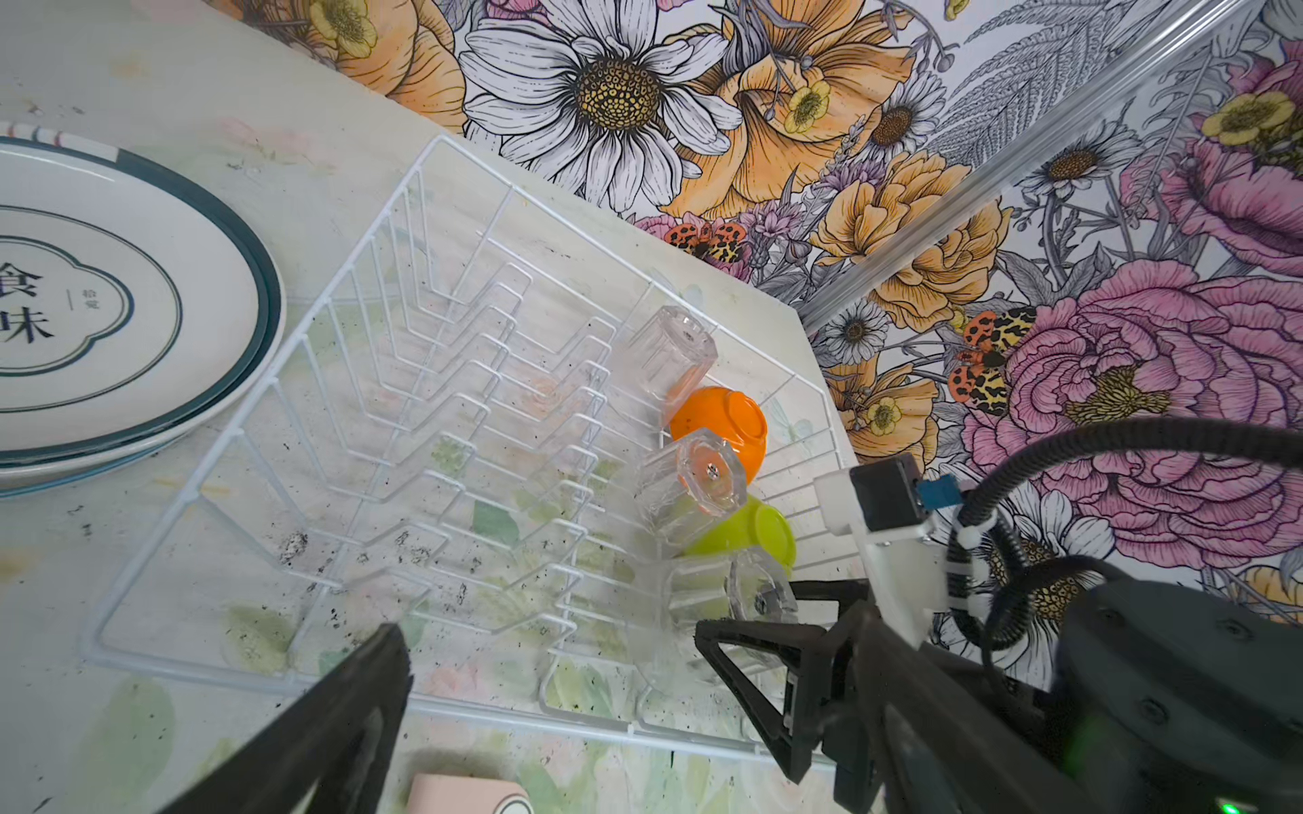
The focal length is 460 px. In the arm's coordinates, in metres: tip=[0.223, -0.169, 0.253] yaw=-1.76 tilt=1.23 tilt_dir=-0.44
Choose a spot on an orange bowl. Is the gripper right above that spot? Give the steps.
Orange bowl: at (716, 408)
Spot straight below the gripper: (368, 743)
Error right in the image: about 0.223 m
Error up in the image: about 0.260 m
Image right, in the arm's axes = (cos(yaw), sin(yaw)) = (cos(-1.76), sin(-1.76)) = (-0.188, -0.982)
Image up, in the arm's axes = (-sin(yaw), cos(yaw)) = (0.982, -0.188)
Move = error right * image right + error up * image up = 0.223 * (-0.188, -0.982) + 0.260 * (0.982, -0.188) = (0.213, -0.268) m
Target = tip + move = (0.223, -0.169) + (0.213, -0.268) = (0.436, -0.437) m
Length of the move = sqrt(0.213^2 + (-0.268)^2) = 0.342 m
Lined up (within 0.02 m)? 0.342 >= 0.02, so no
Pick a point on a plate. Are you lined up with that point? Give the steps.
Plate: at (142, 315)
Spot straight below the gripper: (368, 743)
Error right in the image: about -0.181 m
Error up in the image: about 0.174 m
Image right, in the arm's axes = (cos(yaw), sin(yaw)) = (cos(-1.76), sin(-1.76)) = (-0.188, -0.982)
Image up, in the arm's axes = (-sin(yaw), cos(yaw)) = (0.982, -0.188)
Move = error right * image right + error up * image up = -0.181 * (-0.188, -0.982) + 0.174 * (0.982, -0.188) = (0.205, 0.145) m
Target = tip + move = (0.223, -0.169) + (0.205, 0.145) = (0.428, -0.024) m
Length of the move = sqrt(0.205^2 + 0.145^2) = 0.251 m
Lined up (within 0.02 m)? 0.251 >= 0.02, so no
